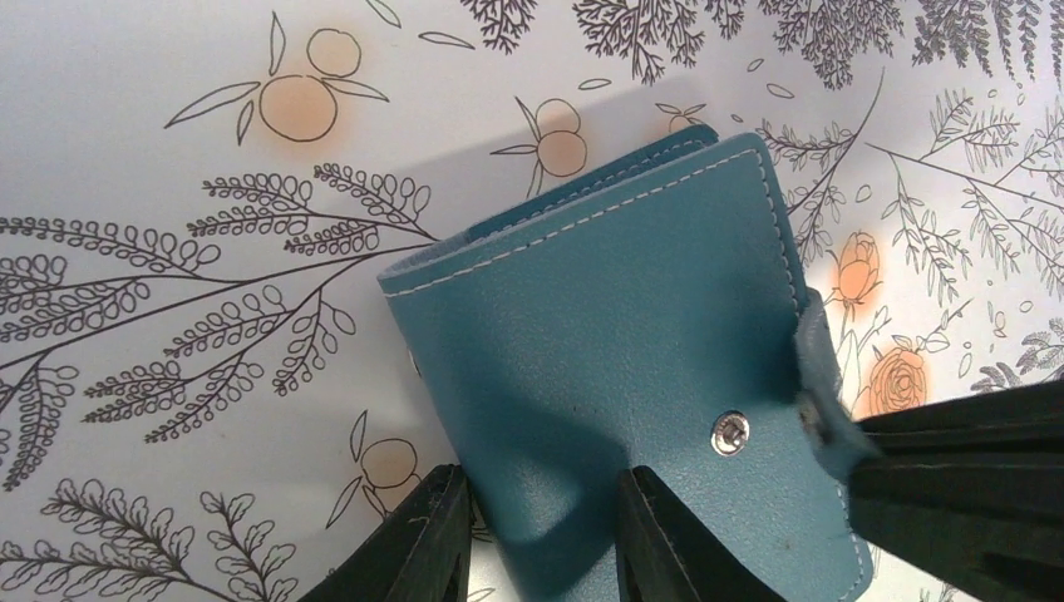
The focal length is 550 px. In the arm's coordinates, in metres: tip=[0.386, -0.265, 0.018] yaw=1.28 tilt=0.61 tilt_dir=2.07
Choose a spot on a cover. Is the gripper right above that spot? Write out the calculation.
Cover: at (602, 351)
Where the gripper would land: (544, 495)
Gap right in the image ~ 0.007 m
Gap up in the image ~ 0.026 m
Image right, in the arm's axes = (cos(yaw), sin(yaw)) = (cos(1.28), sin(1.28)) = (0.287, 0.958)
Image up, in the arm's axes = (-sin(yaw), cos(yaw)) = (-0.958, 0.287)
Move = gap right * image right + gap up * image up = 0.007 * (0.287, 0.958) + 0.026 * (-0.958, 0.287) = (-0.023, 0.014) m
Goal = tip + move = (0.386, -0.265) + (-0.023, 0.014) = (0.363, -0.251) m
Distance to move = sqrt((-0.023)**2 + 0.014**2) = 0.027 m
Lined up (within 0.02 m)? 0.027 >= 0.02, so no
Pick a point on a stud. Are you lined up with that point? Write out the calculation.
Stud: at (729, 433)
Where the gripper would land: (544, 495)
Gap right in the image ~ 0.035 m
Gap up in the image ~ 0.009 m
Image right, in the arm's axes = (cos(yaw), sin(yaw)) = (cos(1.28), sin(1.28)) = (0.287, 0.958)
Image up, in the arm's axes = (-sin(yaw), cos(yaw)) = (-0.958, 0.287)
Move = gap right * image right + gap up * image up = 0.035 * (0.287, 0.958) + 0.009 * (-0.958, 0.287) = (0.001, 0.036) m
Goal = tip + move = (0.386, -0.265) + (0.001, 0.036) = (0.387, -0.229) m
Distance to move = sqrt(0.001**2 + 0.036**2) = 0.036 m
Lined up (within 0.02 m)? 0.036 >= 0.02, so no
